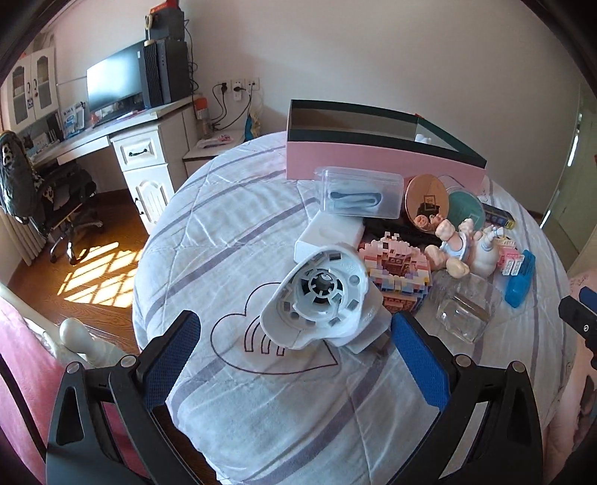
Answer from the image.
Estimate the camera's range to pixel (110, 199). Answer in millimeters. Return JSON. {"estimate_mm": 1551}
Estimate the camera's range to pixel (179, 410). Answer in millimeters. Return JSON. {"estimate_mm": 87}
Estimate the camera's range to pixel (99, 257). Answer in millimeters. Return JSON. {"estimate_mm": 1081}
